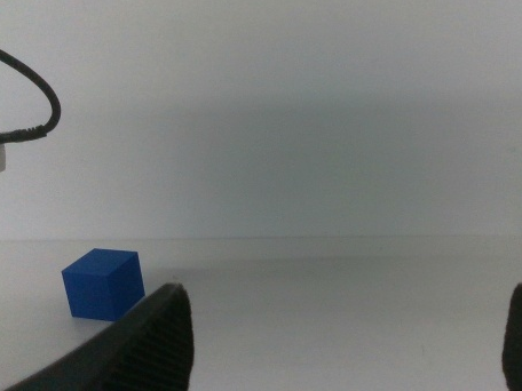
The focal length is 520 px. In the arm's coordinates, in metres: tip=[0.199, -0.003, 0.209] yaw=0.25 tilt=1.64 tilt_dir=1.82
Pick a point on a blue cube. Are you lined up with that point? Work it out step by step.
Blue cube: at (103, 282)
Going straight down, the gripper lands: below the picture
Error right in the picture ≈ -0.217 m
Error up in the picture ≈ 0.331 m
Picture right, in the arm's axes = (cos(yaw), sin(yaw)) = (cos(0.25), sin(0.25)) = (0.969, 0.247)
Picture up, in the arm's axes = (-sin(yaw), cos(yaw)) = (-0.247, 0.969)
Move = error right * picture right + error up * picture up = -0.217 * (0.969, 0.247) + 0.331 * (-0.247, 0.969) = (-0.292, 0.267) m
Goal = tip + move = (0.199, -0.003) + (-0.292, 0.267) = (-0.093, 0.264) m
Length of the move = sqrt((-0.292)^2 + 0.267^2) = 0.396 m
Lined up (within 0.02 m)? 0.396 >= 0.02, so no
